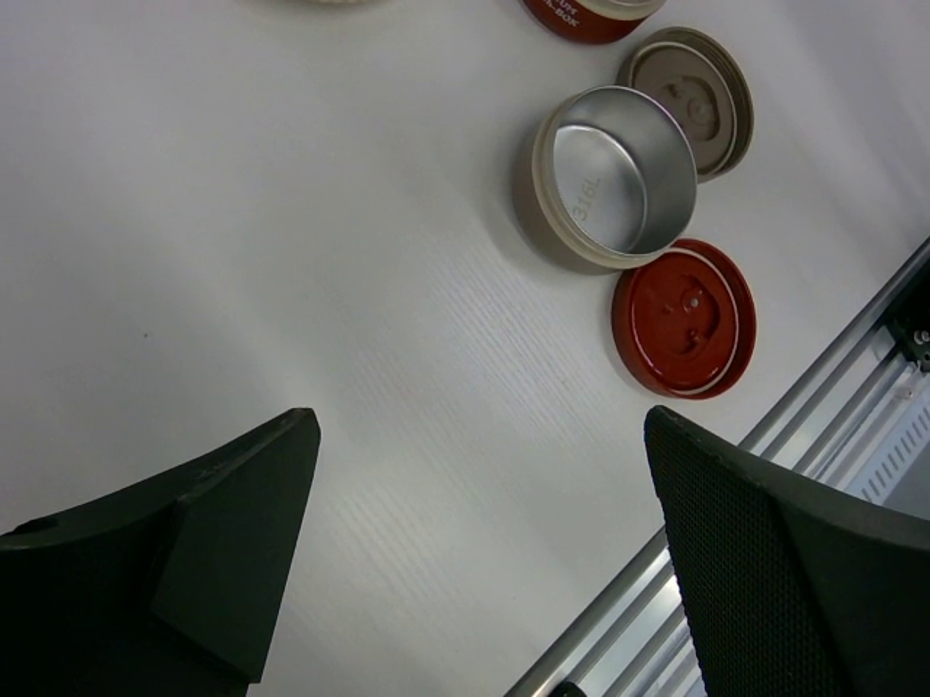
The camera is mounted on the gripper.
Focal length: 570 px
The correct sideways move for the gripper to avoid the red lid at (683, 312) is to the left.
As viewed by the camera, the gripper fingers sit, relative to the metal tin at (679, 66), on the left.
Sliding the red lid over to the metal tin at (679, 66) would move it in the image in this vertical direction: up.
